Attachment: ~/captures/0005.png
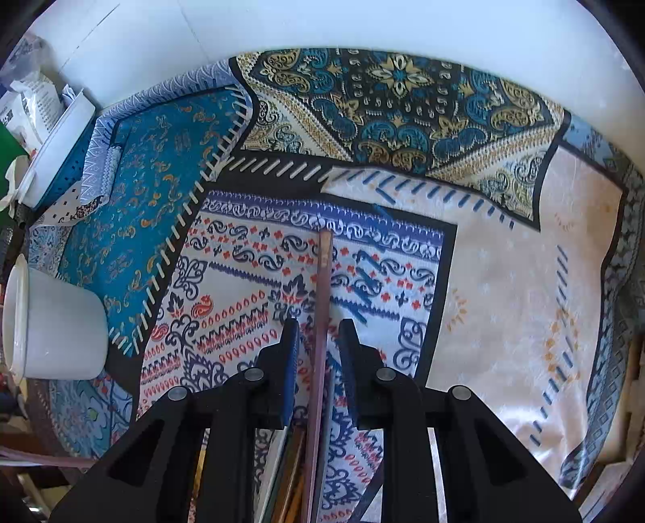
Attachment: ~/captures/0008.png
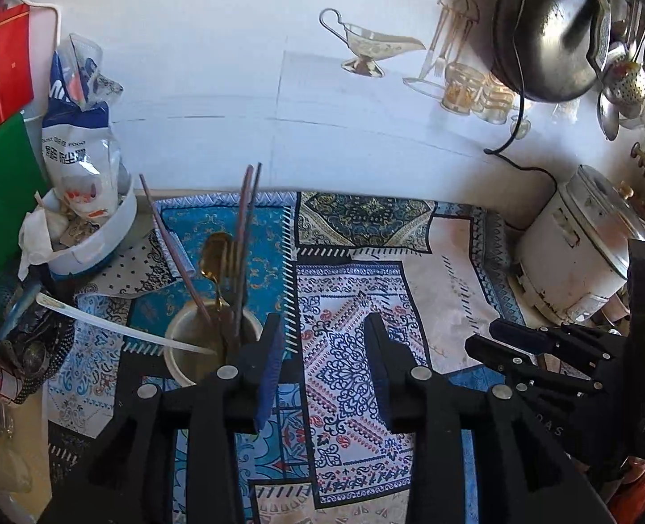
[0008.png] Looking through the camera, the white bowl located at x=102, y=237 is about 24.9 cm away.
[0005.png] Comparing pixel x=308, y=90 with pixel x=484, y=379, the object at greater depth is pixel x=308, y=90.
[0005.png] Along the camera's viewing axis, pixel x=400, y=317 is 12.4 cm out.
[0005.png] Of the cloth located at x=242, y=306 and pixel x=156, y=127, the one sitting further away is pixel x=156, y=127.
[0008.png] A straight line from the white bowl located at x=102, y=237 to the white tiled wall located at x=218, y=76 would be 24.3 cm long.
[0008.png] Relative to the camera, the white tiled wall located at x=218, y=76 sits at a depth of 26.6 cm.
